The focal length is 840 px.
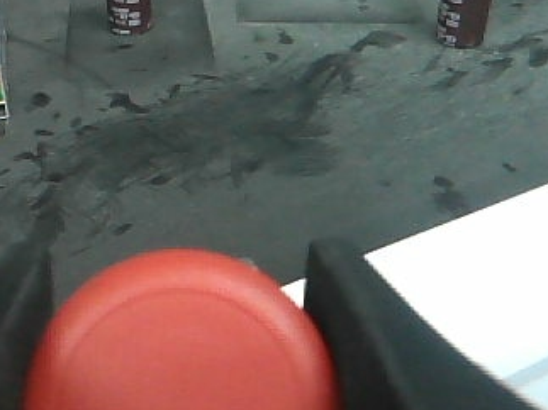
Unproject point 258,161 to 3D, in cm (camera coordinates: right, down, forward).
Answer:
(-0.8, -2.2, 44.2)

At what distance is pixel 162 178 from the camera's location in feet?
1.41

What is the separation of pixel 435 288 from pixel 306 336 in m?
0.26

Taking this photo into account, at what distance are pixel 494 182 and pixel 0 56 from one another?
274mm

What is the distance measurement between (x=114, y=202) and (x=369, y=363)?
333mm

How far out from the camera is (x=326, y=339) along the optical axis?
4.22 inches

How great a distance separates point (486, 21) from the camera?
0.53 m

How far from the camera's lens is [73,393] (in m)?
0.10

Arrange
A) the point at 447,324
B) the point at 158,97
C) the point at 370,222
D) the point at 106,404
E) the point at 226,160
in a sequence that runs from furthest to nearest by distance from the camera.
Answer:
the point at 158,97 → the point at 226,160 → the point at 370,222 → the point at 447,324 → the point at 106,404

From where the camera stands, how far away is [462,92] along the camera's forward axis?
0.50 m

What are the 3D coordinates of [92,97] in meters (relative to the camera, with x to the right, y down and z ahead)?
(-0.106, -0.062, 0.483)

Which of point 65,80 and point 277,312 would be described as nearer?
point 277,312

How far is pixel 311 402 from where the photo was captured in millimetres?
99

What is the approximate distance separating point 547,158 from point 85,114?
0.816 feet

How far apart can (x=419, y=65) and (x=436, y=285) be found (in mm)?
205

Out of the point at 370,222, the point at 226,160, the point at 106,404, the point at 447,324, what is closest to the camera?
the point at 106,404

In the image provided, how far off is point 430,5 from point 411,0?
0.01 metres

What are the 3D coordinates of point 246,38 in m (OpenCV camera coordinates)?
(-0.017, -0.108, 0.539)

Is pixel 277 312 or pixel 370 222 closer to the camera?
pixel 277 312

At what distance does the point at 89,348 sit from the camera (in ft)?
0.32

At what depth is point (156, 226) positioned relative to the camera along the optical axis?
402 mm

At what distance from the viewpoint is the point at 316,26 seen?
553 mm
